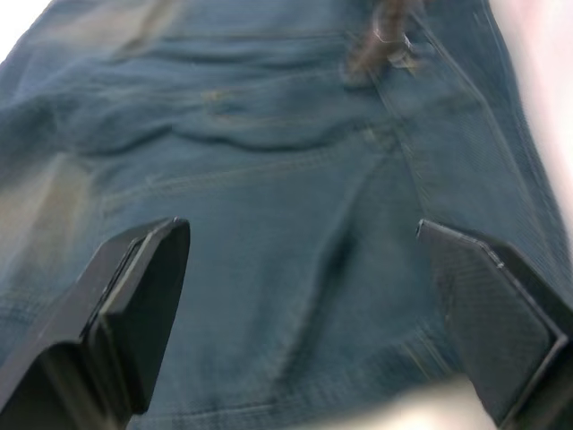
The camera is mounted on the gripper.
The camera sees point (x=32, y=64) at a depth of 0.31 metres.
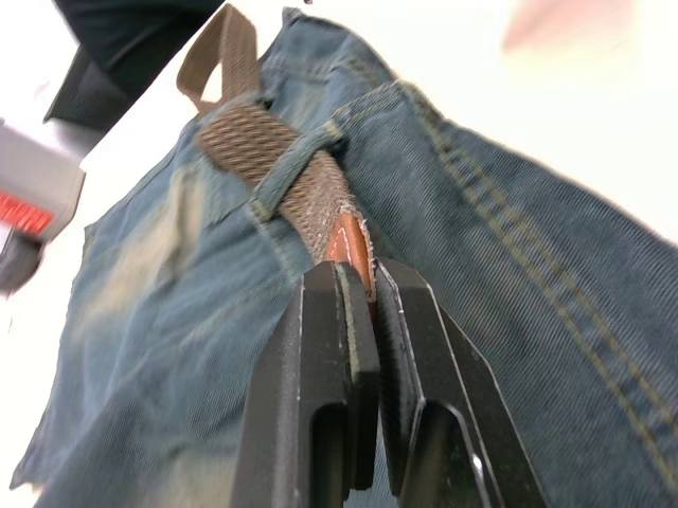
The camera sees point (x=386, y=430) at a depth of 0.07 metres.
